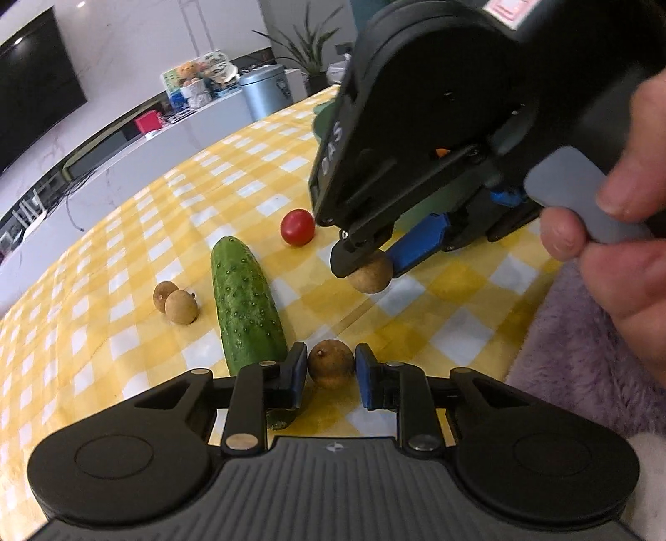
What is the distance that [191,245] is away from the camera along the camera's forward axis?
28.3cm

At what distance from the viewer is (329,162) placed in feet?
0.286

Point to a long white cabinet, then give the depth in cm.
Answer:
[200, 124], 137.7 cm

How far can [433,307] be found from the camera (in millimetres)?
181

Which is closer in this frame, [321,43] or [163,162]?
[163,162]

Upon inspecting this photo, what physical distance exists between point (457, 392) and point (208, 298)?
7.77 inches

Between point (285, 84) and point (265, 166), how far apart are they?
51.50 inches

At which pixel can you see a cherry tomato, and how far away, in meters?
(296,227), 0.235 meters

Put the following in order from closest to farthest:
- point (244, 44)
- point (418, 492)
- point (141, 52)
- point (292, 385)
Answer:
point (418, 492) → point (292, 385) → point (141, 52) → point (244, 44)

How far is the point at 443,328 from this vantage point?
169 mm

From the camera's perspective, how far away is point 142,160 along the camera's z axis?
1271 mm

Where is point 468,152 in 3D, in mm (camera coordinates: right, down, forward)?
(38, -36, 77)

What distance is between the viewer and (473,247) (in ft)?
0.673

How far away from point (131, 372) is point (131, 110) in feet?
5.872

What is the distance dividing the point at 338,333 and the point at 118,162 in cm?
158.9

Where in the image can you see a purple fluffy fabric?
(583, 366)

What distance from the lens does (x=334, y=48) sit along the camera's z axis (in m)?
1.855

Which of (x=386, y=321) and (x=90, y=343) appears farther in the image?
(x=90, y=343)

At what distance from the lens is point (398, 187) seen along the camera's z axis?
9.4cm

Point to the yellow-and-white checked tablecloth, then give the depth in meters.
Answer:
(437, 308), 0.179 meters

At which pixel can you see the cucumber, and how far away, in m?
(246, 300), 0.170 m

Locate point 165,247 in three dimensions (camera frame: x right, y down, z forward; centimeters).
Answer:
(-17.9, -3.4, 29.3)
